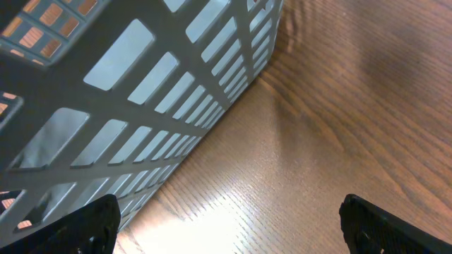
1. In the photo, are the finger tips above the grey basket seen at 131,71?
no
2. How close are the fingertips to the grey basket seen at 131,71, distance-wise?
6.5 centimeters
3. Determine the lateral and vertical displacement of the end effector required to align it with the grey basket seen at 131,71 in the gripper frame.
left 3.3 centimeters; up 5.4 centimeters
